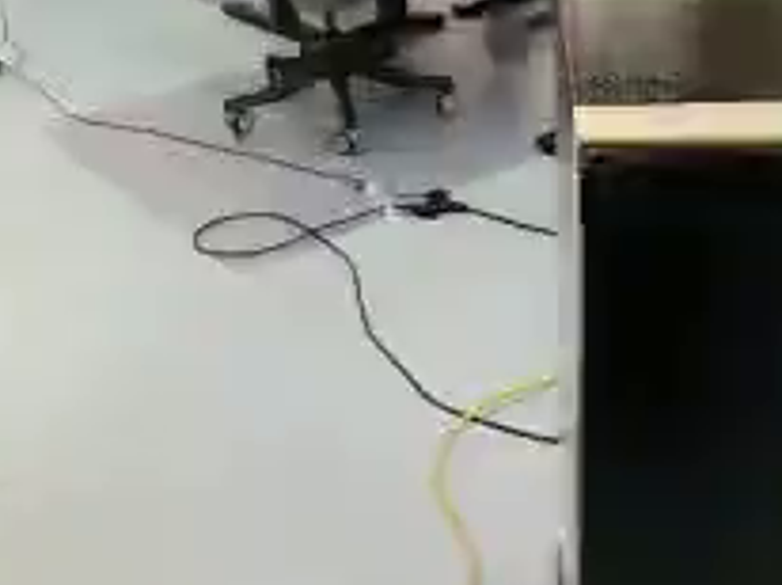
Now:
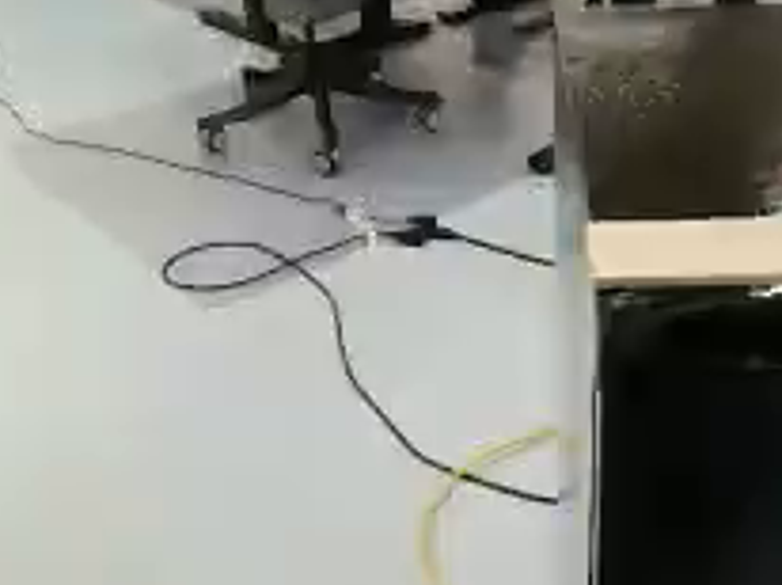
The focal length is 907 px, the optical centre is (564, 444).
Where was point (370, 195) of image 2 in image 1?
[386, 172]
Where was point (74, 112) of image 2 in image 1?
[105, 95]
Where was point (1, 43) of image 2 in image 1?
[35, 33]
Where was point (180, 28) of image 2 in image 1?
[206, 20]
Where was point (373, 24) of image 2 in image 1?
[390, 14]
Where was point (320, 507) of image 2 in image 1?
[342, 444]
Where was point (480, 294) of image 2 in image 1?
[489, 260]
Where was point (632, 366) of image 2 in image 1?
[605, 206]
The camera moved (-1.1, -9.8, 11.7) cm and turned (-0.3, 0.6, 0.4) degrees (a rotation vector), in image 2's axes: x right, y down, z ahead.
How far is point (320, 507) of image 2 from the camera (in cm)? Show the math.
In image 1: (342, 444)
Lens distortion: small
Without the rotation = (342, 444) rotated by (0.3, -0.6, -0.4) degrees = (332, 441)
Shift in y = 441 - 507 = -66 px
Pixels from centre = 441 - 444 = -3 px
Depth = (focal length * move down - pixels from centre * move ahead) / shift = (907 * (-9.8) - (-3) * 11.7) / (-66) = (-8888.6 - (-35.1)) / (-66) = -8853.5 / (-66) = 134.1 cm
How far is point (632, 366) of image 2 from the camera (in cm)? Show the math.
In image 1: (605, 206)
Lens distortion: small
Without the rotation = (605, 206) rotated by (0.3, -0.6, -0.4) degrees = (594, 201)
Shift in y = 201 - 366 = -165 px
Pixels from centre = 201 - 444 = -243 px
Depth = (focal length * move down - pixels from centre * move ahead) / shift = (907 * (-9.8) - (-243) * 11.7) / (-165) = (-8888.6 - (-2843.1)) / (-165) = -6045.5 / (-165) = 36.6 cm
